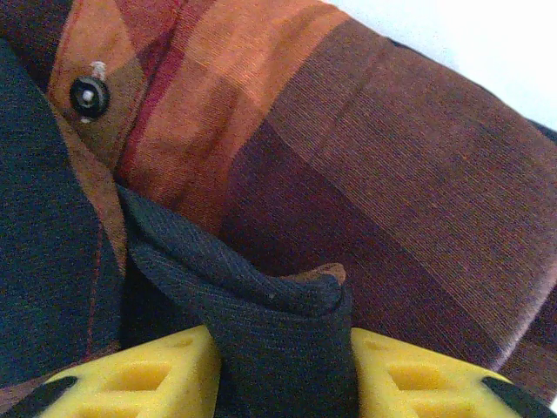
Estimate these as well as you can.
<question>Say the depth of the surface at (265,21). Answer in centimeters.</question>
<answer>10.0</answer>
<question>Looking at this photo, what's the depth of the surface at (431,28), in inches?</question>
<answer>4.7</answer>
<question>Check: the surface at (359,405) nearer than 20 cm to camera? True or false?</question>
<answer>True.</answer>
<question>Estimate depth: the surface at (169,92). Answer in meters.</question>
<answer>0.104</answer>
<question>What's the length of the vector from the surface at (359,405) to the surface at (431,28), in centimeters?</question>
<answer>12.2</answer>
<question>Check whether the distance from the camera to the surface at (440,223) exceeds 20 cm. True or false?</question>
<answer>False.</answer>
